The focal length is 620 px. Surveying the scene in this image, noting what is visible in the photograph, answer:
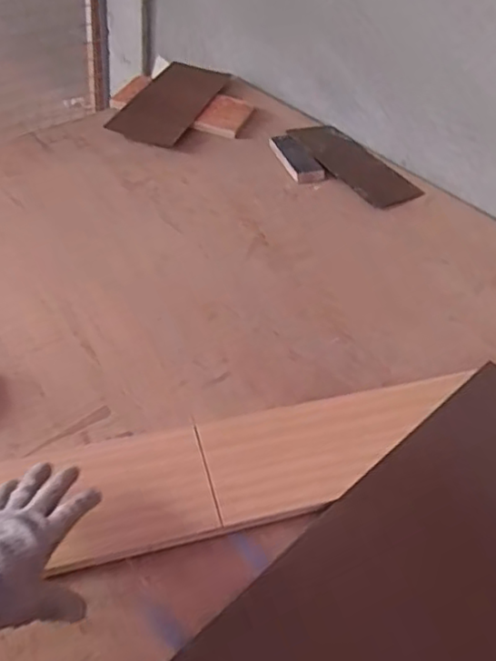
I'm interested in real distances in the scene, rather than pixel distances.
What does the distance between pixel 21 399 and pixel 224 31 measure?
1142 millimetres

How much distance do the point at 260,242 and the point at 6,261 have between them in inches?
16.59

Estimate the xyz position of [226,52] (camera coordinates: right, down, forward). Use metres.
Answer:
(-0.056, -0.738, 1.548)

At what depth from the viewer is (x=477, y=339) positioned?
0.974m

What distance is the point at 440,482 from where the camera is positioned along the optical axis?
2.529 ft

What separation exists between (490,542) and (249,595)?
10.71 inches

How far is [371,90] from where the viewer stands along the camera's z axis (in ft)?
4.127

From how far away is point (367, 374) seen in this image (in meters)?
0.896

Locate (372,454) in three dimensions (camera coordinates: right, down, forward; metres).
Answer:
(0.151, 0.144, 0.797)

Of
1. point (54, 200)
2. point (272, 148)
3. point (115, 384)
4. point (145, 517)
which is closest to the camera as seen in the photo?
point (145, 517)

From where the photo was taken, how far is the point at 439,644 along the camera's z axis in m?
0.703

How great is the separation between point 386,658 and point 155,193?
2.641 feet

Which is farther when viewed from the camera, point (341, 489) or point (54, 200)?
point (54, 200)

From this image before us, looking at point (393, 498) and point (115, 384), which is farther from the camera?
point (115, 384)

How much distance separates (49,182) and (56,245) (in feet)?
0.557

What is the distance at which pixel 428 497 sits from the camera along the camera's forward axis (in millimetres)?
768

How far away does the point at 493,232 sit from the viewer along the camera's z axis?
1158 mm

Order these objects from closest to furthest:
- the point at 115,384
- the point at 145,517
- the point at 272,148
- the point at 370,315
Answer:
the point at 145,517 → the point at 115,384 → the point at 370,315 → the point at 272,148

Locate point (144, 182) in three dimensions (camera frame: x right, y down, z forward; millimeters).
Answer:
(-199, -286, 1160)

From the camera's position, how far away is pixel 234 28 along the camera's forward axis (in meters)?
1.501

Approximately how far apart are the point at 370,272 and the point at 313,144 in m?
0.387

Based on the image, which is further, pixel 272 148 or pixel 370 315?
pixel 272 148

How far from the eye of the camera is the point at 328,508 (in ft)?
2.502
